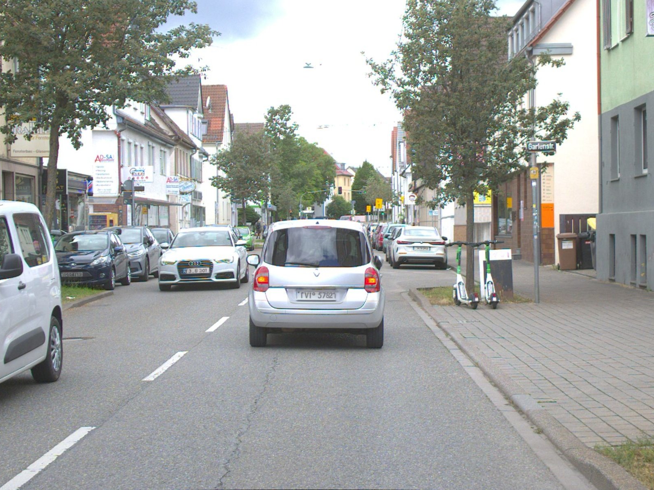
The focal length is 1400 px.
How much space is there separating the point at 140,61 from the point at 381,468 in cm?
2035

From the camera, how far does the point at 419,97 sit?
27.9 metres

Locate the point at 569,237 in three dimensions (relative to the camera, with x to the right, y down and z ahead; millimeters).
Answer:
(7551, -232, 43794)

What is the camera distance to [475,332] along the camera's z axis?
65.0ft

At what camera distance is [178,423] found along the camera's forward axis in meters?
10.8

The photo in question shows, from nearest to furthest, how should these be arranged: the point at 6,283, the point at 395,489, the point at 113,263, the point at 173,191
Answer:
the point at 395,489
the point at 6,283
the point at 113,263
the point at 173,191

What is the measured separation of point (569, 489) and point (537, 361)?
7.16 m

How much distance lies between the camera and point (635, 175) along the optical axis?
31.0 meters

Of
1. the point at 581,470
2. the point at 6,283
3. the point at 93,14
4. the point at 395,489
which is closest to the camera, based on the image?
the point at 395,489

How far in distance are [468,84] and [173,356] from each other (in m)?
13.0

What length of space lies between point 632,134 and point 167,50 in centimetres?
1109

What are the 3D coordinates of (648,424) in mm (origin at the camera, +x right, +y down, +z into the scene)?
(2422, 1343, 10592)

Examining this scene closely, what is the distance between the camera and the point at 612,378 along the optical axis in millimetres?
13815

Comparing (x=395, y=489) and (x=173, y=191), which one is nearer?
(x=395, y=489)

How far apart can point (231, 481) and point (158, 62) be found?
2173cm

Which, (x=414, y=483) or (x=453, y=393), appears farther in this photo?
(x=453, y=393)

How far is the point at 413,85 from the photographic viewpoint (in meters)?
28.4

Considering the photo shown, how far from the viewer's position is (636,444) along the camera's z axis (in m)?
9.73

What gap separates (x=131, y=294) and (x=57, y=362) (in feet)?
57.6

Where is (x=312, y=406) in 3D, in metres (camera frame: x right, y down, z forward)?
(-0.12, 1.36, 11.80)

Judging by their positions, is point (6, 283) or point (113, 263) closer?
point (6, 283)

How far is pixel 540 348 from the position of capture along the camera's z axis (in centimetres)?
1722

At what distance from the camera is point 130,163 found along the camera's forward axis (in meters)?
59.8
